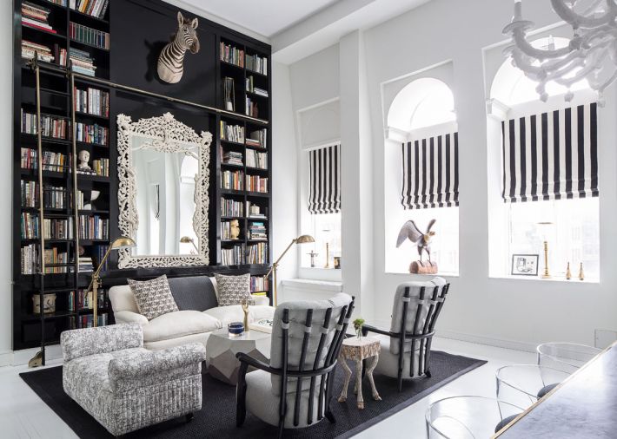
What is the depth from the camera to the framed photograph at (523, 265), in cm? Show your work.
Opposite edges: (511, 265), (538, 265)
True size parallel to the image plane ≈ 33.7 cm
Size in the image = 538 − 511 = 27 px
Focal length ≈ 430 px
Distance from the camera = focal length × true size / size in the image = 430 × 33.7 / 27 = 536.7 cm
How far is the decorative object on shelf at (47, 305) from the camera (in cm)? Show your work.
Opposite edges: (32, 303), (55, 303)
True size parallel to the image plane ≈ 26.1 cm
Size in the image = 55 − 32 = 23 px
Distance from the camera = focal length × true size / size in the image = 430 × 26.1 / 23 = 488.0 cm
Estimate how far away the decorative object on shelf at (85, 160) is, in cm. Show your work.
Opposite edges: (83, 149), (84, 171)
True size parallel to the image plane ≈ 25.9 cm
Size in the image = √((84 − 83)² + (171 − 149)²) = 22 px
Distance from the camera = focal length × true size / size in the image = 430 × 25.9 / 22 = 506.2 cm
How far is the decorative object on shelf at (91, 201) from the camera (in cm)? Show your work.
Opposite edges: (91, 190), (91, 210)
True size parallel to the image plane ≈ 24.8 cm
Size in the image = 210 − 190 = 20 px
Distance from the camera = focal length × true size / size in the image = 430 × 24.8 / 20 = 533.2 cm
